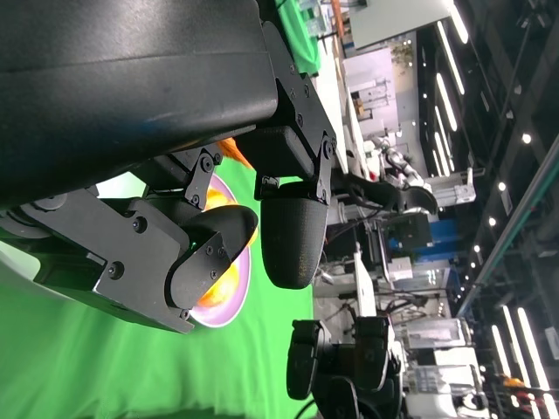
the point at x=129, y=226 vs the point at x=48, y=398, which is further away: the point at x=48, y=398
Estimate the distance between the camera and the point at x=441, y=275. I'd estimate 231 inches.
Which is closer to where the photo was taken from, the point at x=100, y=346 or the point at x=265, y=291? The point at x=100, y=346 sits closer.
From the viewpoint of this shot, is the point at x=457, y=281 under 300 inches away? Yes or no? yes
